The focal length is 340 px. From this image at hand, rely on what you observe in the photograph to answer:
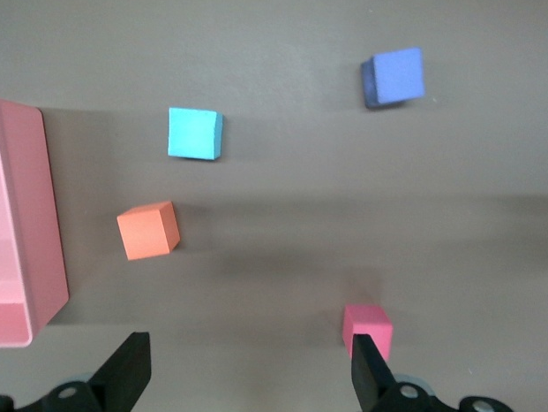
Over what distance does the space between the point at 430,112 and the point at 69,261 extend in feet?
1.94

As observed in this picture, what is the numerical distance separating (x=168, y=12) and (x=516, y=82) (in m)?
0.49

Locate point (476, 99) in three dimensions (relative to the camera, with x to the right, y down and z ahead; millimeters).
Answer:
(290, -152, 488)

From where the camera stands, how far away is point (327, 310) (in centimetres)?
55.6

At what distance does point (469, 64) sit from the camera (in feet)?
1.57

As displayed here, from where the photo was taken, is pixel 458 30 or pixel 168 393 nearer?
pixel 458 30

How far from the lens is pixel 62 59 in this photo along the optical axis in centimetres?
46.9

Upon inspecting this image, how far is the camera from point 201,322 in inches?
21.92

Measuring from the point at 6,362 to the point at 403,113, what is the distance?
755 mm

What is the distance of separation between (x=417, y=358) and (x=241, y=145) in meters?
0.46

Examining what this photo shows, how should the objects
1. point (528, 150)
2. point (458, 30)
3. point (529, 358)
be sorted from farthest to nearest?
point (529, 358), point (528, 150), point (458, 30)

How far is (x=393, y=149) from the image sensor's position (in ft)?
1.65

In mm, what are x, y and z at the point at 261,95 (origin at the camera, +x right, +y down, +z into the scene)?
(-17, -155, 483)

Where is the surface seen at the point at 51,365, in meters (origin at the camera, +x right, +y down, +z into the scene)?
(-0.378, 0.271, 0.571)

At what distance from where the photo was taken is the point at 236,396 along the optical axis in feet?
1.93

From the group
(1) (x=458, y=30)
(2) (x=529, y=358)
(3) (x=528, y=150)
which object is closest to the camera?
(1) (x=458, y=30)

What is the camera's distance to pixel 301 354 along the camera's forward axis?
572 millimetres

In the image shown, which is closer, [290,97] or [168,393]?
[290,97]

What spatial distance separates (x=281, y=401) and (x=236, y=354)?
12.2 centimetres

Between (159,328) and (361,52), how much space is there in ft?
1.72

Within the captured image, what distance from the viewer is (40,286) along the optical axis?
467 mm

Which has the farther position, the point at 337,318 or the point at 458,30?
the point at 337,318

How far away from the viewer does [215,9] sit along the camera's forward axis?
0.46 metres
